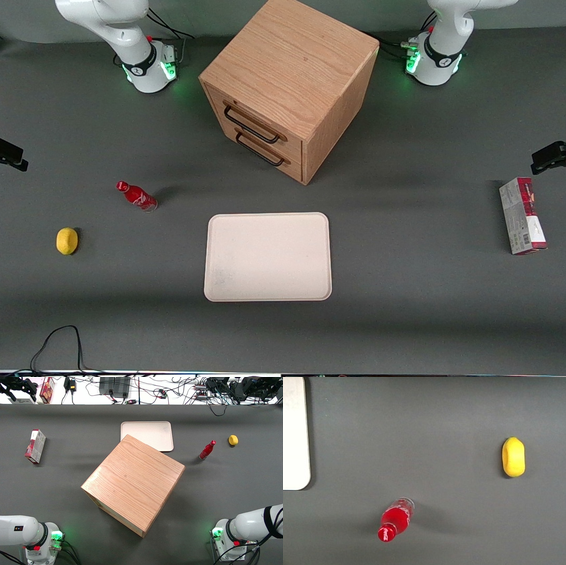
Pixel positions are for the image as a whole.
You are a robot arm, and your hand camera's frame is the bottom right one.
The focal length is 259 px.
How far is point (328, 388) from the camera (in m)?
0.562
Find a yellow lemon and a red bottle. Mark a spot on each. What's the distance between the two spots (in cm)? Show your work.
Yellow lemon: pixel (512, 456), depth: about 53.8 cm
Red bottle: pixel (395, 519), depth: about 45.8 cm
Offset across the image: about 25.9 cm
Depth offset = 53.8 - 45.8 = 8.0 cm
Straight-line distance = sqrt(offset across the image^2 + depth offset^2) = sqrt(25.9^2 + 8.0^2) = 27.1 cm
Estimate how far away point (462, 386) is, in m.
0.565
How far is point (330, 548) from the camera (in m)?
0.618
